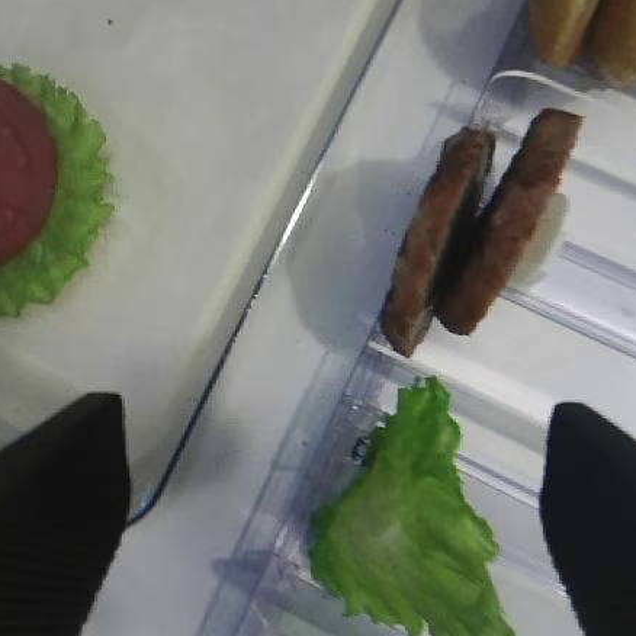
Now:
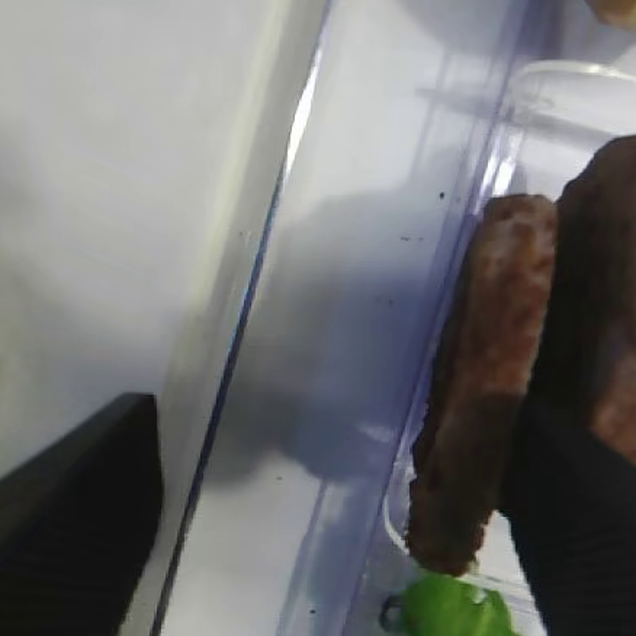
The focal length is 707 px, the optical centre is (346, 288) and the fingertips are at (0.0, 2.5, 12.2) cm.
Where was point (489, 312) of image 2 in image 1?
[446, 161]
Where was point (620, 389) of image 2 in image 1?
[508, 203]
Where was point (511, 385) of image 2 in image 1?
[451, 197]
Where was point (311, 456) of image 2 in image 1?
[322, 329]
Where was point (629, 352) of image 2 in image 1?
[515, 185]
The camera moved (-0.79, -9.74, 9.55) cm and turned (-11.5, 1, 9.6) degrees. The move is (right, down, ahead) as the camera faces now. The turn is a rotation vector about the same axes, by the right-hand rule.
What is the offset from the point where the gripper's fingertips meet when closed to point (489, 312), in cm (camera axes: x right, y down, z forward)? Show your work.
Match in image 1: (446, 161)
Lens distortion: small
Corrected for the turn = (446, 161) rotated by (11.5, -1, -9.6) degrees = (403, -7)
Disparity in y = -7 - 312 = -319 px
Pixels from centre = -7 - 288 = -295 px
Depth = (focal length * move down - pixels from centre * move ahead) / disparity = (707 * (-9.74) - (-295) * 9.55) / (-319) = (-6886.18 - (-2817.25)) / (-319) = -4068.93 / (-319) = 12.8 cm
Right of the camera = (x - centre x) * depth / focal length = (489 - 346) * 12.8 / 707 = 2.6 cm
Down from the camera = (y - centre y) * depth / focal length = (312 - 288) * 12.8 / 707 = 0.4 cm
Offset = (right, down, depth) - fingertips = (2.6, 0.4, 12.8) - (0.0, 2.5, 12.2) = (2.6, -2.1, 0.6) cm
If I closed now, would that point be between the fingertips? maybe
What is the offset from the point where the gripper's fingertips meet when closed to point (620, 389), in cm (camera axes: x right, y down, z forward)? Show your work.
Match in image 1: (508, 203)
Lens distortion: small
Corrected for the turn = (508, 203) rotated by (11.5, -1, -9.6) degrees = (473, 28)
Disparity in y = 28 - 389 = -361 px
Pixels from centre = 28 - 288 = -260 px
Depth = (focal length * move down - pixels from centre * move ahead) / disparity = (707 * (-9.74) - (-260) * 9.55) / (-361) = (-6886.18 - (-2483)) / (-361) = -4403.18 / (-361) = 12.2 cm
Right of the camera = (x - centre x) * depth / focal length = (620 - 346) * 12.2 / 707 = 4.7 cm
Down from the camera = (y - centre y) * depth / focal length = (389 - 288) * 12.2 / 707 = 1.7 cm
Offset = (right, down, depth) - fingertips = (4.7, 1.7, 12.2) - (0.0, 2.5, 12.2) = (4.7, -0.8, 0.0) cm
If I closed now, would that point be between the fingertips? maybe
